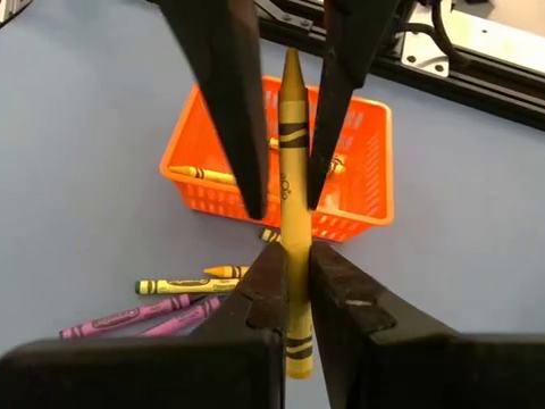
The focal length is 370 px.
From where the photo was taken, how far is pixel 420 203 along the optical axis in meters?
0.32

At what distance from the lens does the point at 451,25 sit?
464 millimetres

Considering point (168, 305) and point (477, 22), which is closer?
point (168, 305)

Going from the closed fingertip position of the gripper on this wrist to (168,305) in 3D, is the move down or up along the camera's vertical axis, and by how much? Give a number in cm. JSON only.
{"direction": "down", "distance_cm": 4.7}

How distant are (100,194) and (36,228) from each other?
0.05 metres

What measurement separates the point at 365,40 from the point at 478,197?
30.8cm

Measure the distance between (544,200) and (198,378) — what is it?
40.8cm

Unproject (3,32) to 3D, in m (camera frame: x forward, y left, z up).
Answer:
(0.356, 0.268, 0.172)

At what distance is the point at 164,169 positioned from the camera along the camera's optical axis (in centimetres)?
23.0

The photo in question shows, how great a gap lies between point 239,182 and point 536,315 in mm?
292

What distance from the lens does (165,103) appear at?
1.111 ft

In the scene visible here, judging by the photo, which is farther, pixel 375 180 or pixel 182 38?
pixel 375 180

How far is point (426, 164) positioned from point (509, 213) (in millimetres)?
82

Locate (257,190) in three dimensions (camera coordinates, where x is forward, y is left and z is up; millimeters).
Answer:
(101, 4, 4)

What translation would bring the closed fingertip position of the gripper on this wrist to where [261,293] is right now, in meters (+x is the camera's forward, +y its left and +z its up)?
(-0.036, 0.009, 0.000)

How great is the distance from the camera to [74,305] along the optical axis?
23.4cm

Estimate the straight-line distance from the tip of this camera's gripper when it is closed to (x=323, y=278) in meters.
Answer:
0.02

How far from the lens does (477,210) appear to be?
0.33m

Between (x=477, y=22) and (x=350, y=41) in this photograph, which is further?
(x=477, y=22)

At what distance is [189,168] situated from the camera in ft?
0.79

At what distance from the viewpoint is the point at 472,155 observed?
14.50 inches

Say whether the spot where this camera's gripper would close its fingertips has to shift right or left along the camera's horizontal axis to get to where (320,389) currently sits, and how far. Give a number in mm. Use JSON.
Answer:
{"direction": "right", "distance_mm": 23}

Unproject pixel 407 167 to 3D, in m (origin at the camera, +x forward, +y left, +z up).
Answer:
(0.345, -0.123, 0.034)

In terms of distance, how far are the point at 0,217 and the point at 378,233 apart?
0.929 ft

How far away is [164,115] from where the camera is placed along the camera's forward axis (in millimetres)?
331

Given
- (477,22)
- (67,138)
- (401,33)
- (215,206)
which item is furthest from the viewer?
(477,22)

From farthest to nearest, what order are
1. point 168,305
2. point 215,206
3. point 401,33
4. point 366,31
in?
point 401,33 → point 215,206 → point 168,305 → point 366,31
